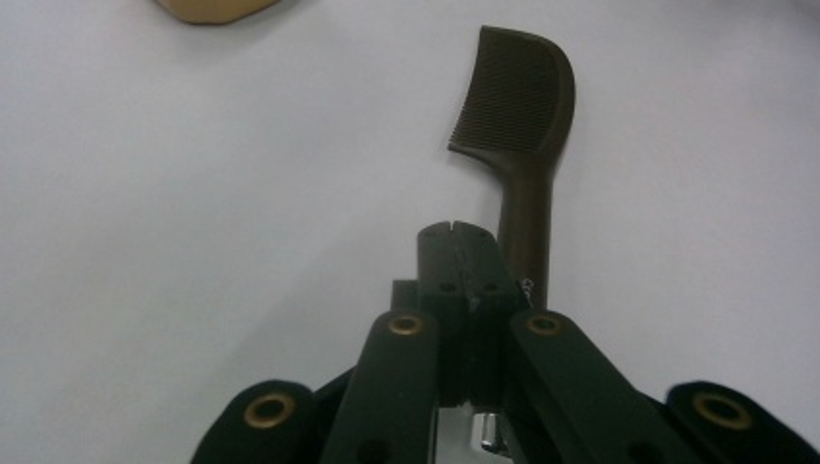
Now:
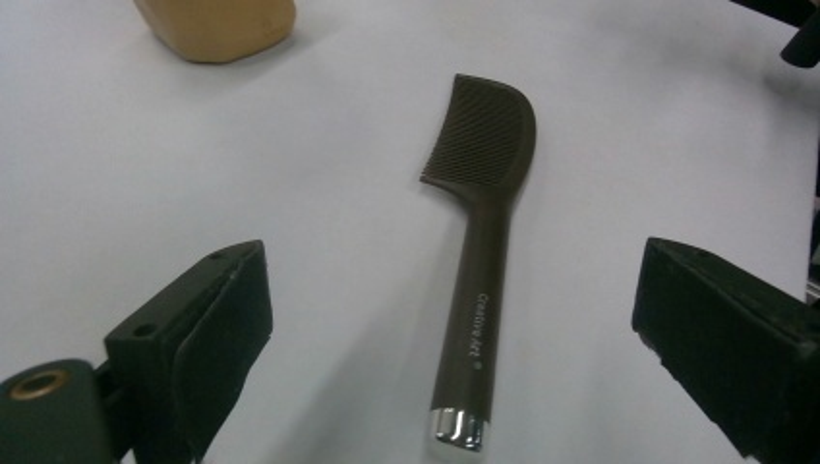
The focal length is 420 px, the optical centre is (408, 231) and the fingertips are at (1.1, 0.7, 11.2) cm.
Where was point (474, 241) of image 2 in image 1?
[512, 216]
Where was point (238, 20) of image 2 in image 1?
out of view
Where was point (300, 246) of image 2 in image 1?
[319, 226]
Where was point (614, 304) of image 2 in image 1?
[667, 285]
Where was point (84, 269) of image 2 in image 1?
[87, 260]
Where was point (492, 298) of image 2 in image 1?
[538, 285]
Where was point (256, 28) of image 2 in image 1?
out of view
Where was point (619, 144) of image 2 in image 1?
[667, 98]
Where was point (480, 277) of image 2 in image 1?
[522, 258]
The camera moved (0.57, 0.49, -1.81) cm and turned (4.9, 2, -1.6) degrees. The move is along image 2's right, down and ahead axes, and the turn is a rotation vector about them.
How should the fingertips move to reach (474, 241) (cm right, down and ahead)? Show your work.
Same point in image 1: (512, 216)
Lens distortion: small
With the camera's turn undone = (512, 216) rotated by (-4.9, -2, 1.6) degrees = (497, 255)
Disparity in x = 497 - 474 = 23 px
Pixels from centre = 497 - 408 = 89 px
Depth = (focal length * move right - pixels from centre * move ahead) / disparity = (420 * 0.57 - 89 * (-1.81)) / 23 = (239.4 - (-161.09)) / 23 = 400.49 / 23 = 17.4 cm
Right of the camera = (x - centre x) * depth / focal length = (474 - 408) * 17.4 / 420 = 2.7 cm
Down from the camera = (y - centre y) * depth / focal length = (241 - 231) * 17.4 / 420 = 0.4 cm
From the fingertips = (right, down, depth) - fingertips = (2.7, 0.4, 17.4) - (1.1, 0.7, 11.2) = (1.6, -0.3, 6.2) cm
Between the fingers? no
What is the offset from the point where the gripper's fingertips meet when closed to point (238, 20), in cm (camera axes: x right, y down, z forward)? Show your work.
Same point in image 1: out of view, so can't triangulate
Depth ≈ 21.6 cm
Right of the camera ≈ -8.8 cm
Down from the camera ≈ -11.0 cm
From the fingertips = (right, down, depth) - fingertips = (-8.8, -11.0, 21.6) - (1.1, 0.7, 11.2) = (-9.9, -11.7, 10.4) cm
Between the fingers? no
